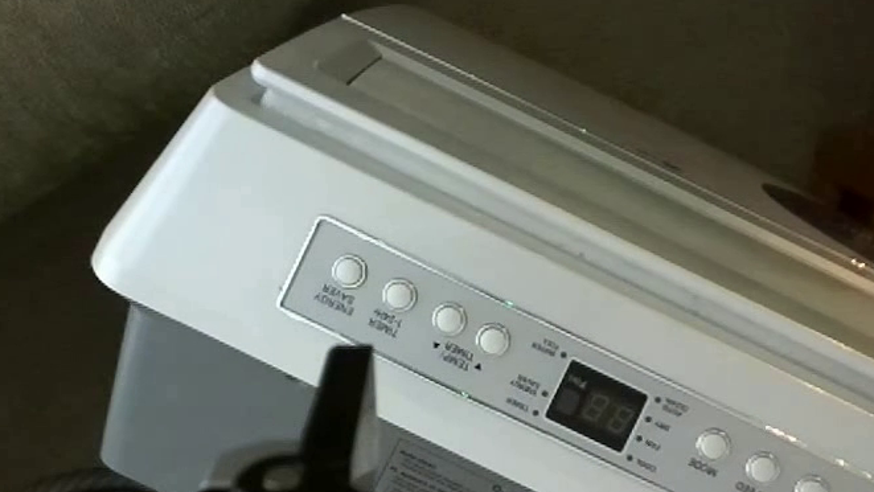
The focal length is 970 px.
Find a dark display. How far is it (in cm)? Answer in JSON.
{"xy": [595, 404], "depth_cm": 45.5}
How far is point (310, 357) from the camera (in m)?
0.45
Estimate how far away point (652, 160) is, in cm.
62.2
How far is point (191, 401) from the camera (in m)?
0.49
